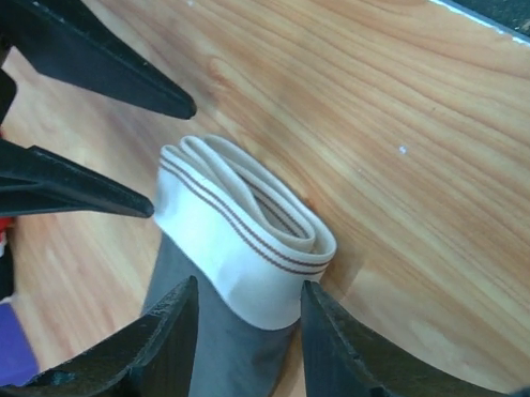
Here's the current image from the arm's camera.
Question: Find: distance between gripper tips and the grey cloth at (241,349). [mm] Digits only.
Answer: 51

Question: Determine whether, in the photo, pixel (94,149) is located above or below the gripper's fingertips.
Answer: above

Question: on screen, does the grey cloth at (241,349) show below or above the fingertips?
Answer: below

